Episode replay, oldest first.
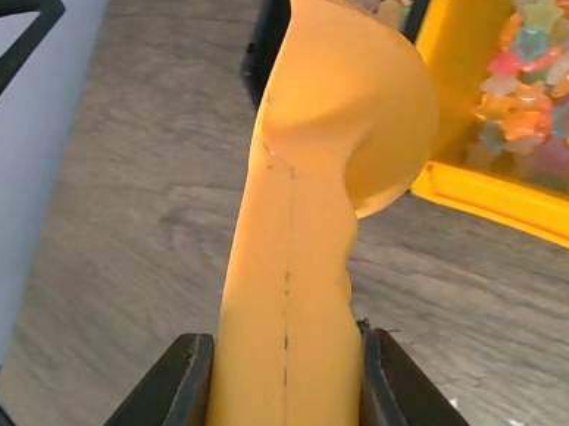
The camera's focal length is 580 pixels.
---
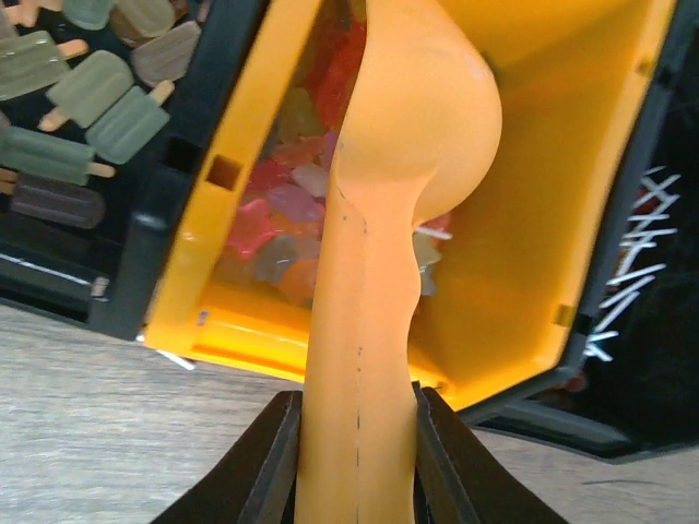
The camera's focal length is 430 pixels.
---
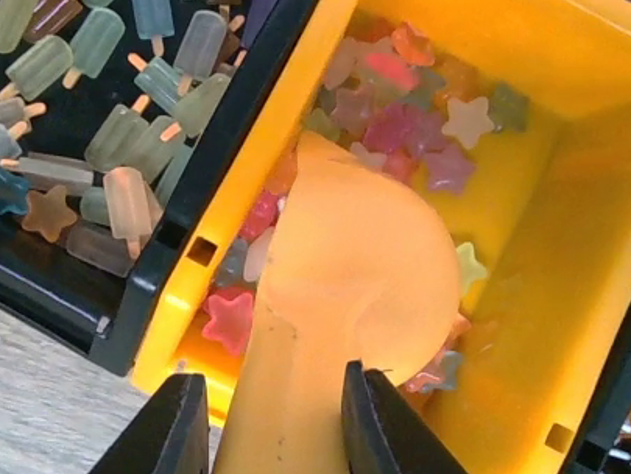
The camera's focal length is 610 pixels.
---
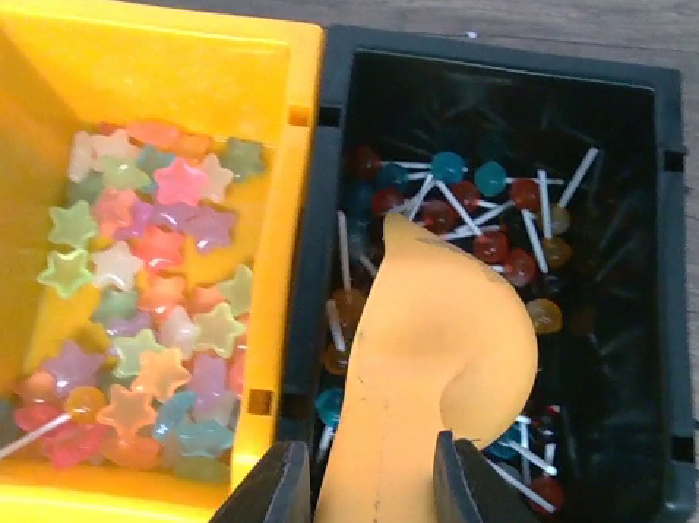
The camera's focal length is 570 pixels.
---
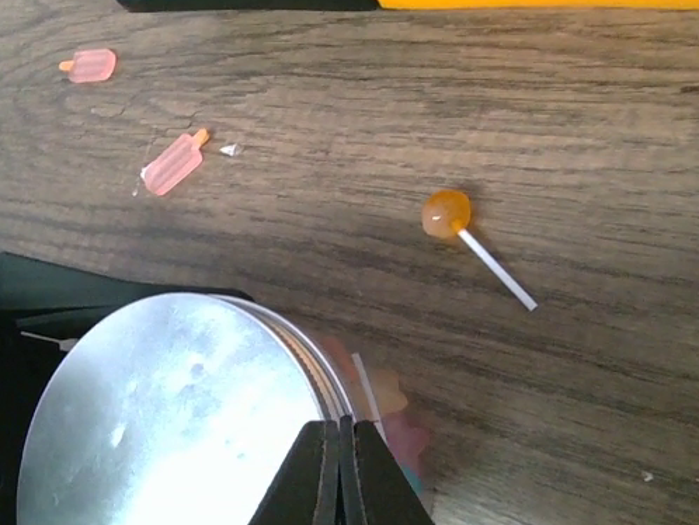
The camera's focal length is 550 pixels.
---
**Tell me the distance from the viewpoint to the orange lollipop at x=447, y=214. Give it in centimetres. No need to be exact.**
16

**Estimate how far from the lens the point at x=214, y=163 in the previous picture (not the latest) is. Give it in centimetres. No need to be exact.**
24

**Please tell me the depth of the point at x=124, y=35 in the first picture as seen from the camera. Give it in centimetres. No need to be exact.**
60

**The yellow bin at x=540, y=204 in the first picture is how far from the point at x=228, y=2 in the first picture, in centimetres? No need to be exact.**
34

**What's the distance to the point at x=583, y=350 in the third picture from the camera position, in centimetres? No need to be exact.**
18

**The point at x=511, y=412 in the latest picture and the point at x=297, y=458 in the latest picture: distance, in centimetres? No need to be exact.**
9

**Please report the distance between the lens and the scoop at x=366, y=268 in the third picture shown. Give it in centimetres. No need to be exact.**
14

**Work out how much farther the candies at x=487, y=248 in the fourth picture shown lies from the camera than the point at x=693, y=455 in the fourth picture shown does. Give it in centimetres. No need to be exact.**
8

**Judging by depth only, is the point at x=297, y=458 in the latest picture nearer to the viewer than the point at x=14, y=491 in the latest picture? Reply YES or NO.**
YES.

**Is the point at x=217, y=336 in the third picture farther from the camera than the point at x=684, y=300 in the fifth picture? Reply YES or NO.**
YES.

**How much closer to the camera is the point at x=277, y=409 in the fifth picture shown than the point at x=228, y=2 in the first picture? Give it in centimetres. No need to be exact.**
38

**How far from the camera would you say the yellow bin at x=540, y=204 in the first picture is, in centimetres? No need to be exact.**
28

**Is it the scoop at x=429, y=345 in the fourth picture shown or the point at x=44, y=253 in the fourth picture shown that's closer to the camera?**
scoop at x=429, y=345 in the fourth picture shown

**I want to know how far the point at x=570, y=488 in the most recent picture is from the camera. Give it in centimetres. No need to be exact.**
14

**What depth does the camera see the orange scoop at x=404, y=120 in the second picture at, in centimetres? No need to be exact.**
9

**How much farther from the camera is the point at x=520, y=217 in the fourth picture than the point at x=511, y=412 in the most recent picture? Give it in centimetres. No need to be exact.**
8

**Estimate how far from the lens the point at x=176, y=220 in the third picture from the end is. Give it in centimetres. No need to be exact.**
16

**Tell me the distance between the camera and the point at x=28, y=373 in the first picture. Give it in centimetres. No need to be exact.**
64

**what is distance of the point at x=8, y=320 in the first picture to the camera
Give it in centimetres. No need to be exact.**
73

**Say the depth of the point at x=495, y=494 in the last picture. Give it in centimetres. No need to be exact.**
15

